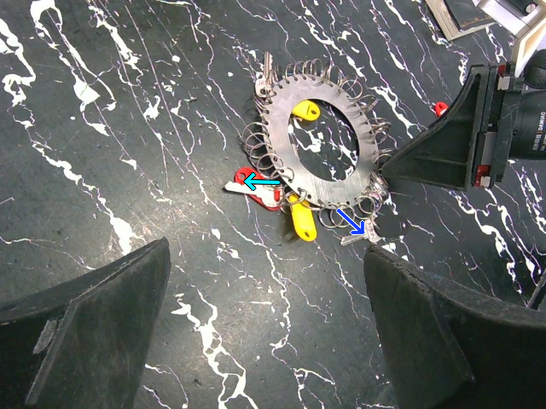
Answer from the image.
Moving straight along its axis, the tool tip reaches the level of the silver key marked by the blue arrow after 110mm.
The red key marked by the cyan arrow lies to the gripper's left.
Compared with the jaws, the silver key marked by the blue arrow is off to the right.
